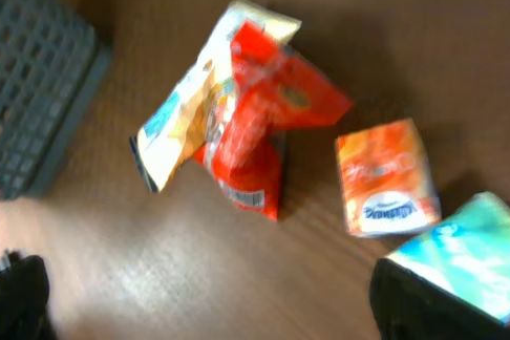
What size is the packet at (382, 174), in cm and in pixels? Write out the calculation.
True size ≈ 7.3 cm
Endpoints: (371, 128), (397, 232)
Apparent size = √((397 − 371)² + (232 − 128)²) = 107 px
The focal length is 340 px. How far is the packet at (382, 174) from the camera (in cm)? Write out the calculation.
Distance from the camera = focal length × true size ÷ apparent size = 340 × 7.3 ÷ 107 = 23.2 cm
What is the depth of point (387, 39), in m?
0.293
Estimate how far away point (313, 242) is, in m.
0.276
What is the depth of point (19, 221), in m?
0.662
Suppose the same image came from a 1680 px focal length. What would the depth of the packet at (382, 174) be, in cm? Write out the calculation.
Distance from the camera = focal length × true size ÷ apparent size = 1680 × 7.3 ÷ 107 = 114.6 cm
